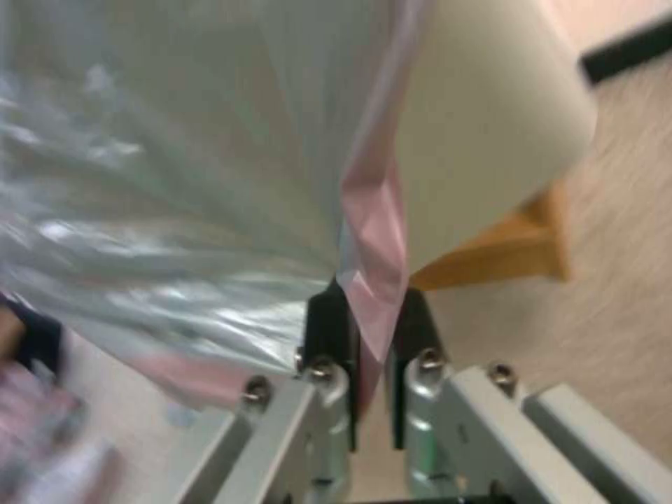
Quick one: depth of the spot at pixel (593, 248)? around 47.8 cm
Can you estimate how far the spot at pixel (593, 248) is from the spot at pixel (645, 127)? around 21.5 cm
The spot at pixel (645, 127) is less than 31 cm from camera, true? no
